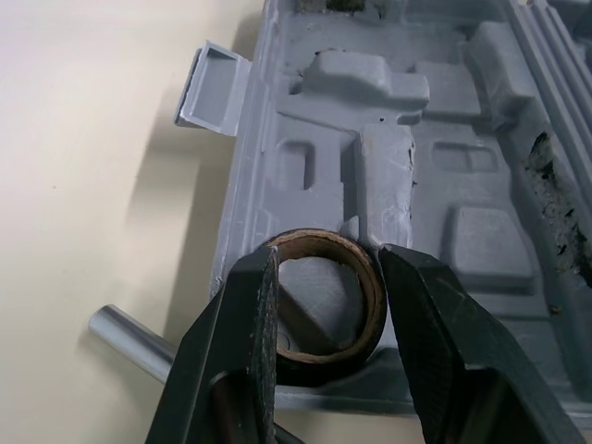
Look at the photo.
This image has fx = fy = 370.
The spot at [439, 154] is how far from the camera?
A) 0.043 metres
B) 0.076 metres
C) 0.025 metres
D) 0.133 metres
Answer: D) 0.133 metres
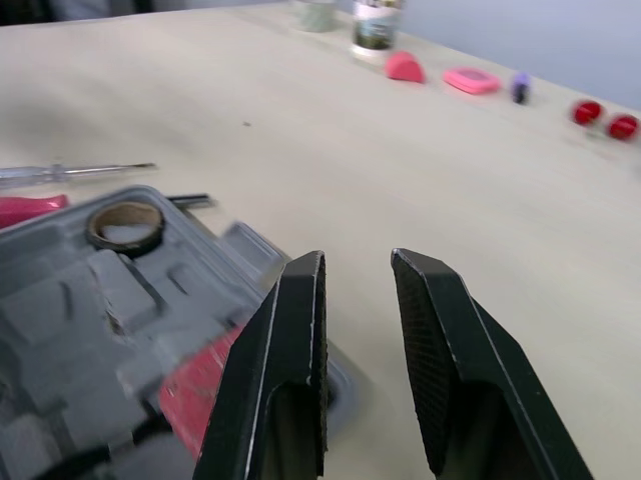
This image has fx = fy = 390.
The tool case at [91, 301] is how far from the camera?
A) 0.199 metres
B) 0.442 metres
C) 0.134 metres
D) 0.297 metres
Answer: A) 0.199 metres
